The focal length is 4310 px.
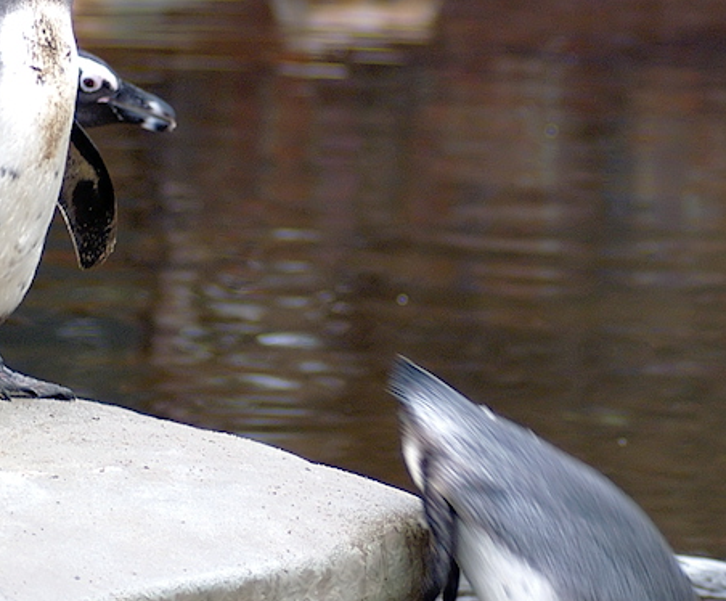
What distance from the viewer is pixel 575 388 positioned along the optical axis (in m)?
7.90

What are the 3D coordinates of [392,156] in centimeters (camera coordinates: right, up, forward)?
(9, 43, 1295)

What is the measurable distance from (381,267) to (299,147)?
3.21 metres

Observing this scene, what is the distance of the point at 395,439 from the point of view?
7176 millimetres

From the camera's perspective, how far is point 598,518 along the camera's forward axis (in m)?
4.54

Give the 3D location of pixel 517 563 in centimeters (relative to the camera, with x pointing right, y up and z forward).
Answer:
(16, -27, 449)

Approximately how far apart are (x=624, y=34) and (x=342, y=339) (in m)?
11.8

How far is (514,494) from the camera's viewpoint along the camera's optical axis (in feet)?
15.0

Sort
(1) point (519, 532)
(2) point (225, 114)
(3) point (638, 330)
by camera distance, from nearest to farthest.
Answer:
(1) point (519, 532) < (3) point (638, 330) < (2) point (225, 114)

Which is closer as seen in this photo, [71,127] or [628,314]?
[71,127]

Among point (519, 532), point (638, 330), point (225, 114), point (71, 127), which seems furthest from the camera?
point (225, 114)

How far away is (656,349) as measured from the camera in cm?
858

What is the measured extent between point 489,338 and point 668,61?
32.6 ft

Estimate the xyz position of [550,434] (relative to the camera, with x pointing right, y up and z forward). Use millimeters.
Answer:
(314, -225, 7244)

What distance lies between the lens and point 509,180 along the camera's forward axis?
1245cm

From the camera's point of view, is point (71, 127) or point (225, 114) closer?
point (71, 127)

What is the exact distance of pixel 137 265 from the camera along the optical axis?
9.76m

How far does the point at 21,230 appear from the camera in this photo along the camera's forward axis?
207 inches

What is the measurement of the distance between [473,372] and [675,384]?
1.24 feet

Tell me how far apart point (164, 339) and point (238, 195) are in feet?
10.6

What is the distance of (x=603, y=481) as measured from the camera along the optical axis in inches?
187

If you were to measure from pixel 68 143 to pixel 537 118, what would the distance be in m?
9.47
